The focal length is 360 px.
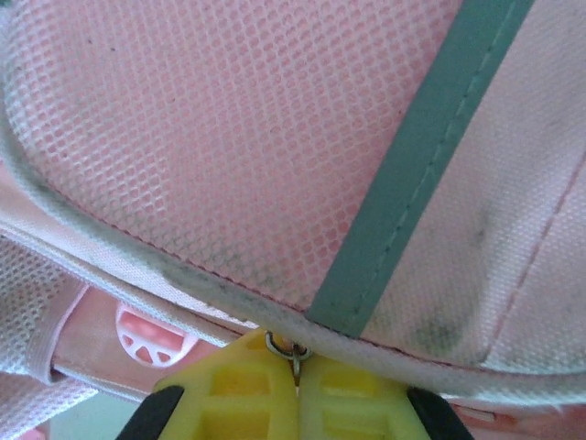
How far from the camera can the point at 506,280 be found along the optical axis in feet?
0.25

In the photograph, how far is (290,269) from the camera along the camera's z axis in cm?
8.0

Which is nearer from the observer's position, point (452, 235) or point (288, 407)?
point (288, 407)

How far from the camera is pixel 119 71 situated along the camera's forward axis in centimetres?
8.6

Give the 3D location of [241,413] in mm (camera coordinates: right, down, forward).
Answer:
(-8, 32, 59)

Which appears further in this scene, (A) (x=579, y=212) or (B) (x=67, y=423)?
(B) (x=67, y=423)

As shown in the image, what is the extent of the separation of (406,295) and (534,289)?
2.7cm

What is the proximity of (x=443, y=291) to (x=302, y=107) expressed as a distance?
0.05 metres

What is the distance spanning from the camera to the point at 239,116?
82mm

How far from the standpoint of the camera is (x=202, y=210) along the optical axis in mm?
82

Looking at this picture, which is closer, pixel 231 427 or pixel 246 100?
pixel 231 427

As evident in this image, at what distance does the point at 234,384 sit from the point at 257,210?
0.04 metres

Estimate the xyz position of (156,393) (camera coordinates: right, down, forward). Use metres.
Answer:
(-0.024, 0.030, 0.062)

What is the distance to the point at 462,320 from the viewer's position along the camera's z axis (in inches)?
2.99

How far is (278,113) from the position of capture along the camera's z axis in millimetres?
81

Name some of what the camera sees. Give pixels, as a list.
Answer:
- small metal ring [282, 346]

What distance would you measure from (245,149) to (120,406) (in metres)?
0.15

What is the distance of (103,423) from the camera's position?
16.4 centimetres
